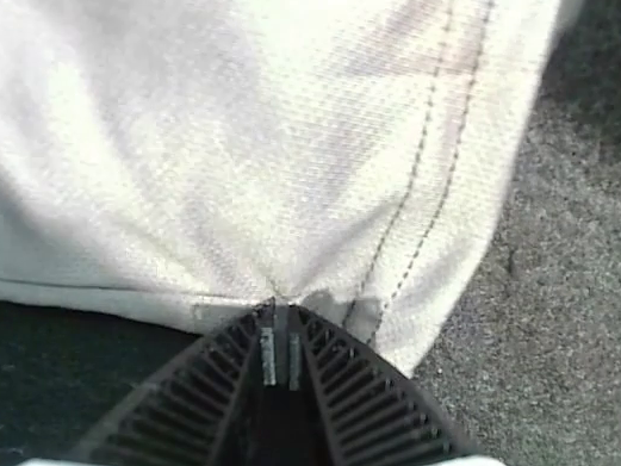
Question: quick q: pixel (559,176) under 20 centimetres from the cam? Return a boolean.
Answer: true

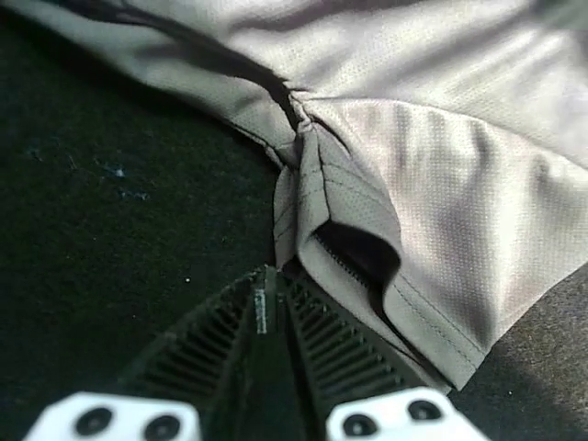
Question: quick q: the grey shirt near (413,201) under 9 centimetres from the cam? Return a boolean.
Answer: false

